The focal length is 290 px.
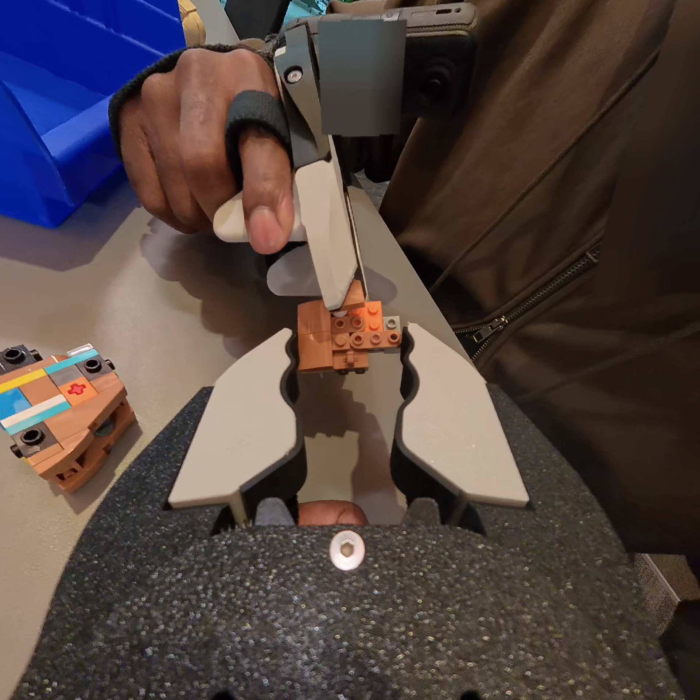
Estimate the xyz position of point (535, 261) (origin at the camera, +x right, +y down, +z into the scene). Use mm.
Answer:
(144, -68, 228)

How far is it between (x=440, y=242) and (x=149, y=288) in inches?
9.95

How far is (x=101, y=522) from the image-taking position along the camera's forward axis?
58 mm

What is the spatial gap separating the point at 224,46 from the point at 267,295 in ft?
0.438

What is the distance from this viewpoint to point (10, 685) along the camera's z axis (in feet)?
0.286

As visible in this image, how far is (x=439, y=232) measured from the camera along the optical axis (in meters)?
0.296

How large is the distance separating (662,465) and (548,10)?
309mm

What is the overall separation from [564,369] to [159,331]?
27.3 cm

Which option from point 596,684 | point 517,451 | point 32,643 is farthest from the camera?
point 32,643

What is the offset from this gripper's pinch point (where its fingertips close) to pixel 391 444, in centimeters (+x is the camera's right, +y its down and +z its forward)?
(2.6, 6.9, 4.1)

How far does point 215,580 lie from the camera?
0.046 metres

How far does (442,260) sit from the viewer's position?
0.972 ft

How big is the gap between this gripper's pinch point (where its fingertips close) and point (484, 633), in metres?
0.116

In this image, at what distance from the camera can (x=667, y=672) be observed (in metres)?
0.041

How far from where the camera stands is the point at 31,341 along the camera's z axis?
139mm

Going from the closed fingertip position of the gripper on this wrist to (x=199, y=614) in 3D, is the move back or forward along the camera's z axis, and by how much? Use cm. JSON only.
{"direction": "back", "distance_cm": 10.1}

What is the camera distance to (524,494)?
6.2 centimetres

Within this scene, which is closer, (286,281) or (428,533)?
(428,533)

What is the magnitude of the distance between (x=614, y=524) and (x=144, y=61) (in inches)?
20.72

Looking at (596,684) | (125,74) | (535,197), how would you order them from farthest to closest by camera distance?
1. (125,74)
2. (535,197)
3. (596,684)

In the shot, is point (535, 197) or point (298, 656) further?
point (535, 197)

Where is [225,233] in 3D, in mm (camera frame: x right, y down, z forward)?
(-53, -50, 126)

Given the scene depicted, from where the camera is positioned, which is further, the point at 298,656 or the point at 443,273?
the point at 443,273

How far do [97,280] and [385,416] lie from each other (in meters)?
0.191

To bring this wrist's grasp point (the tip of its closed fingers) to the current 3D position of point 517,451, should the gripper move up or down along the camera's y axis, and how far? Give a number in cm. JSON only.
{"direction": "down", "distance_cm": 3.4}

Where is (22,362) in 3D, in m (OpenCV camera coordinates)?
(-0.119, 0.004, 0.106)

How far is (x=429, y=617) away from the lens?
0.043 m
